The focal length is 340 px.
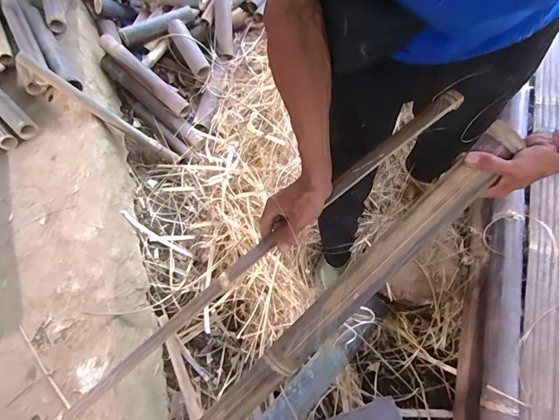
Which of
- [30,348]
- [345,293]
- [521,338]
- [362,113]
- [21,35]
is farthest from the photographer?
[21,35]

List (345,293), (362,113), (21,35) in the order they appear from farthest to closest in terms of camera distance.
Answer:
(21,35) > (362,113) > (345,293)

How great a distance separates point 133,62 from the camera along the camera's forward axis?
4.910 ft

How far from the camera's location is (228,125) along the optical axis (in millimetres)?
1446

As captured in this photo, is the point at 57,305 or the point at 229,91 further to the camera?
the point at 229,91

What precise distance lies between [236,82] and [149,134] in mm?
455

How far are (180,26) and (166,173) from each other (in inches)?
27.76

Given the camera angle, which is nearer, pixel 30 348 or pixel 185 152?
pixel 30 348

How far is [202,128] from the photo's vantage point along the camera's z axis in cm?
146.2

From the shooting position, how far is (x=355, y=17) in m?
0.44

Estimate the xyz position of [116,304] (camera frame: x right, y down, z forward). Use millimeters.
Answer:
(-500, 286, 1037)

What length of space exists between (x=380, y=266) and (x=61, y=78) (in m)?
1.45

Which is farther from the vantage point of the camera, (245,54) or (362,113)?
(245,54)

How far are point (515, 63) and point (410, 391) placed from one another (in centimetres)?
89.4

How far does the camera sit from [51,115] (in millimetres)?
1300

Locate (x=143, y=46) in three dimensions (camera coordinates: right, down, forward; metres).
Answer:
(-0.633, -0.758, 1.537)

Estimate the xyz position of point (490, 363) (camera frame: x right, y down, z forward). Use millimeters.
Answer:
(447, 322, 738)

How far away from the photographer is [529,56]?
1.846ft

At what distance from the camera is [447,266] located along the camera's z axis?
0.97m

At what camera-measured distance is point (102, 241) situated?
1.10 metres

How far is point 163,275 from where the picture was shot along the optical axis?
1.23 meters

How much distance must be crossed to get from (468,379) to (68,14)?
2.11 meters

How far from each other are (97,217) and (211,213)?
380 millimetres
